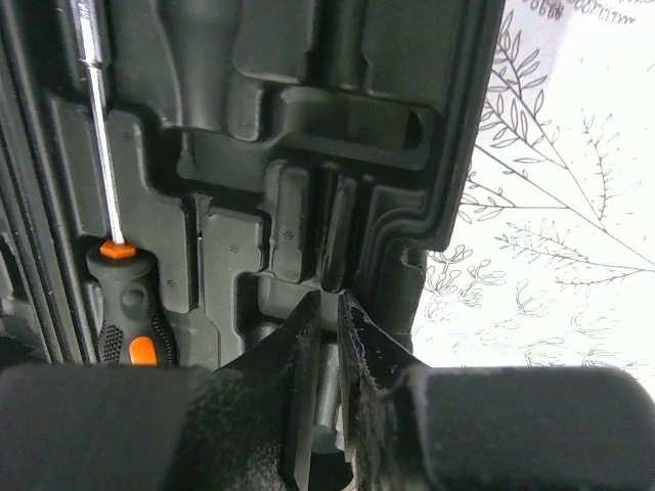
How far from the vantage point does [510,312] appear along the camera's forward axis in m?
0.157

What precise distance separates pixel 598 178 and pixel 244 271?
0.395 ft

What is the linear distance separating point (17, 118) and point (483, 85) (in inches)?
5.53

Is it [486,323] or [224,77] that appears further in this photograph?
[486,323]

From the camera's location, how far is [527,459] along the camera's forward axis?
29 mm

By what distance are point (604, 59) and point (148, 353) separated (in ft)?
0.617

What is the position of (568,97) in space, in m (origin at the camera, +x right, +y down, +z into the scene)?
(0.071, -0.046, 0.119)

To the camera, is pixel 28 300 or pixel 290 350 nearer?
pixel 290 350

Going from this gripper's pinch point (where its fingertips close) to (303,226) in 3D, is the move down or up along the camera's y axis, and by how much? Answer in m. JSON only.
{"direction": "up", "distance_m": 0.026}

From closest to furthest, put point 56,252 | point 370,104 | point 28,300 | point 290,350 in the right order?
point 290,350 < point 370,104 < point 56,252 < point 28,300

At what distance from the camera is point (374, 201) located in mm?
117

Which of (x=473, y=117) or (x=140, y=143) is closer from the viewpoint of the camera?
(x=473, y=117)

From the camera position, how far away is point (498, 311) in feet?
0.518

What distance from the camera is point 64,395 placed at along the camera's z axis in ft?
0.106

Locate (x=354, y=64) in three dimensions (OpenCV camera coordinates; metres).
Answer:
(0.006, -0.048, 0.104)

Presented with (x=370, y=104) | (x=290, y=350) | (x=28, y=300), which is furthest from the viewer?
(x=28, y=300)

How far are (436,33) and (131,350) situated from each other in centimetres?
15.5

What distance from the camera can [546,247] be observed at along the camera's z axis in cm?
14.2

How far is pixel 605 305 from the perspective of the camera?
0.146 m

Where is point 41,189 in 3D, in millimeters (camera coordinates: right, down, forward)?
(-102, -21, 139)

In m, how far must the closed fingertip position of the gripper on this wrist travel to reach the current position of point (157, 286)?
0.069

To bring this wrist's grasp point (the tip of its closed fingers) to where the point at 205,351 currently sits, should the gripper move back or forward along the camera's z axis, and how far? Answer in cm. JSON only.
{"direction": "forward", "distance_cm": 2.1}

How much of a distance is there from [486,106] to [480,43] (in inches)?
1.46

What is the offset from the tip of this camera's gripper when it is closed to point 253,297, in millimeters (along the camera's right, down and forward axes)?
(-29, -1, 5)

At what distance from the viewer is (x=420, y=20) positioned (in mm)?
93

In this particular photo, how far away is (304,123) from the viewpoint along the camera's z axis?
0.392ft

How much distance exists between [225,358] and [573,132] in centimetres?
14.7
